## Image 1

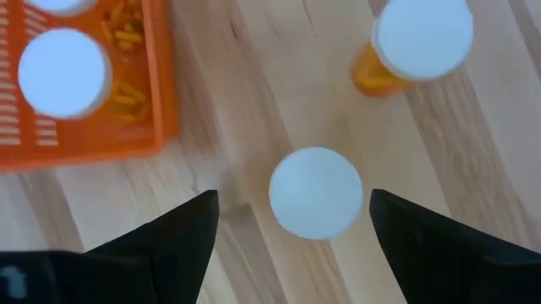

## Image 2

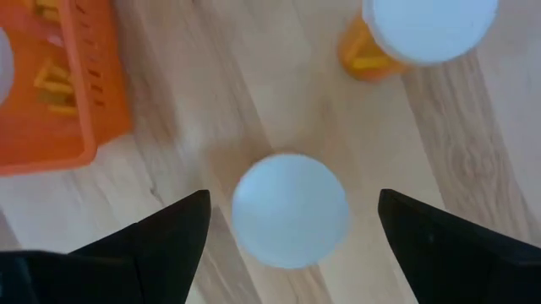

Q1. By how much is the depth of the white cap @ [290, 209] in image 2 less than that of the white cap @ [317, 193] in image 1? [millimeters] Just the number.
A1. 28

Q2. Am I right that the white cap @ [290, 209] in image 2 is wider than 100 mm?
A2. no

